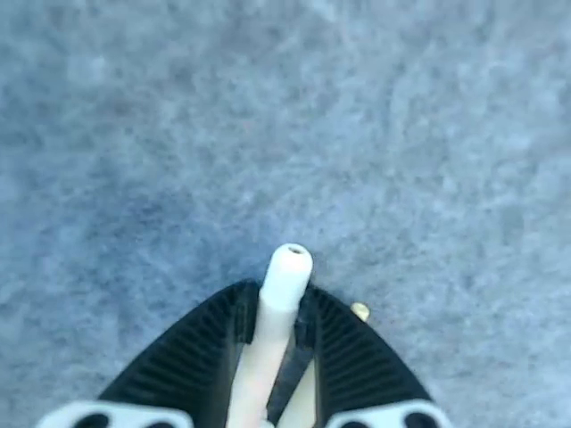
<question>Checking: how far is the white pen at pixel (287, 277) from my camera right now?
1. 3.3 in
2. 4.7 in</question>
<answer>2</answer>
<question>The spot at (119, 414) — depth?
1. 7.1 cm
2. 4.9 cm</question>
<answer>1</answer>
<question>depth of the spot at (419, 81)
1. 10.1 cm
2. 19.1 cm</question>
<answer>1</answer>
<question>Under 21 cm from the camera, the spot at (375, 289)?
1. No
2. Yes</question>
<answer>2</answer>
